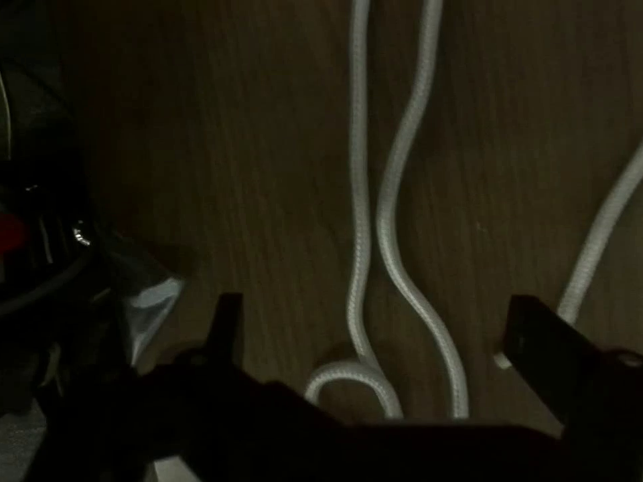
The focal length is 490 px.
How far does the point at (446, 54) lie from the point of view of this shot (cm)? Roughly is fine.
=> That's 19 cm.
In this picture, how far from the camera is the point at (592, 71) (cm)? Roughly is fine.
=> Looks like 19 cm.
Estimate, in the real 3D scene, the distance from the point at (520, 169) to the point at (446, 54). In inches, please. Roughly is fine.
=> Just about 2 in.
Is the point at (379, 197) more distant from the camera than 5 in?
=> yes
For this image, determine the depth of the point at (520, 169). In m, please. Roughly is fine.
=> About 0.20 m from the camera.
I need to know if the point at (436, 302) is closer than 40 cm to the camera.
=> yes
